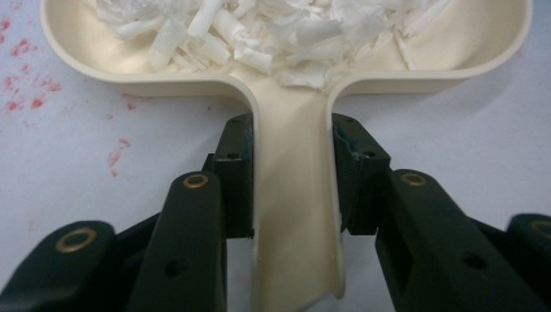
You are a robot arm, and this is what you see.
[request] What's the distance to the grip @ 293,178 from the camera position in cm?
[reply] about 9.8 centimetres
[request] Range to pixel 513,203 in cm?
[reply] about 10.6 centimetres
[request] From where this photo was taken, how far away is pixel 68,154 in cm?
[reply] about 11.2 centimetres
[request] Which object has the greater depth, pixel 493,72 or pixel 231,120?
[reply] pixel 493,72
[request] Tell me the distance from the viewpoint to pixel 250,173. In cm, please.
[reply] about 7.5 centimetres
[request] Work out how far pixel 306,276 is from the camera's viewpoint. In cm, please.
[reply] about 9.3 centimetres
